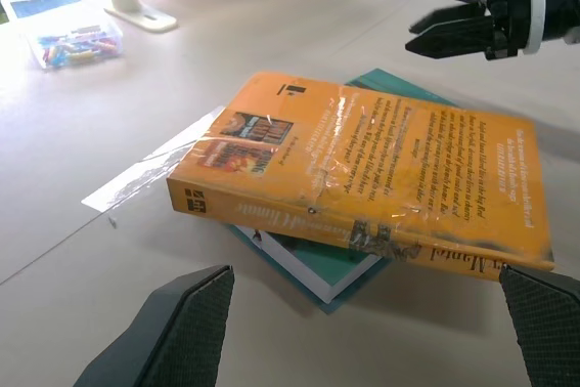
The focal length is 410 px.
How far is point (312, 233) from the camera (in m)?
0.247
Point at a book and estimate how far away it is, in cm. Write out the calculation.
Location: (358, 164)
Opposite edges: (201, 138), (546, 207)
Apparent size = sqrt((546 - 201)^2 + (207 - 138)^2) = 352 px
Actual size: about 23.1 cm
Distance = focal length * actual size / apparent size = 410 * 23.1 / 352 = 26.9 cm
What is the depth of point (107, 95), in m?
0.390
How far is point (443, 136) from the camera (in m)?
0.292
